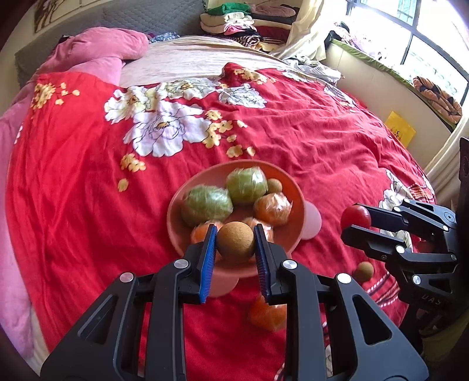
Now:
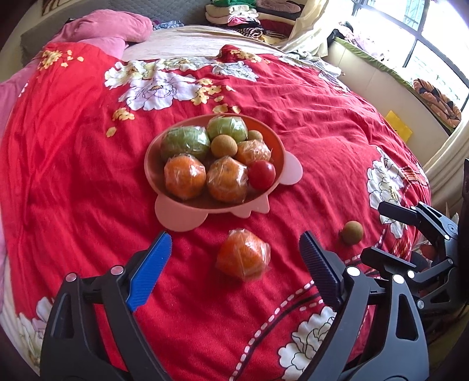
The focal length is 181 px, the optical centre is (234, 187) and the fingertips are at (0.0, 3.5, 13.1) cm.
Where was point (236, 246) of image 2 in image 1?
[268, 310]
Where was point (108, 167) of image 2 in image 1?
[128, 230]
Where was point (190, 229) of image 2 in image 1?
[224, 293]
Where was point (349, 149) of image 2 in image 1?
[362, 183]
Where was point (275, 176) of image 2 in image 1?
[297, 232]
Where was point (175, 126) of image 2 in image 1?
[193, 182]
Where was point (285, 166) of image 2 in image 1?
[306, 219]
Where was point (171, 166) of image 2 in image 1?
[199, 236]
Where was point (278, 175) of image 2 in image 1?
[300, 230]
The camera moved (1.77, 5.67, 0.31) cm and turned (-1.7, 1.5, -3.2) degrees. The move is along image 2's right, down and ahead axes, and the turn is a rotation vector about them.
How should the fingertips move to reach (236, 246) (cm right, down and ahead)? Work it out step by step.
In image 1: (268, 310)
Lens distortion: too large to triangulate
Depth ≈ 12.5 cm
Right of the camera = (x - centre x) · depth / focal length = (236 - 234) · 12.5 / 181 = 0.1 cm
Down from the camera = (y - centre y) · depth / focal length = (246 - 187) · 12.5 / 181 = 4.1 cm
From the fingertips = (right, down, depth) - fingertips = (0.1, 4.1, 12.5) - (0.0, 3.5, 13.1) = (0.1, 0.6, -0.6) cm
Is that point where the fingertips would close? yes
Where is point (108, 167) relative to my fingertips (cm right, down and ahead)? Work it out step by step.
In image 1: (128, 230)
Lens distortion: too large to triangulate
Depth ≈ 16.3 cm
Right of the camera ≈ -13.9 cm
Down from the camera ≈ -2.3 cm
From the fingertips = (right, down, depth) - fingertips = (-13.9, -2.3, 16.3) - (0.0, 3.5, 13.1) = (-13.9, -5.8, 3.2) cm
Is that point where the fingertips would close? no
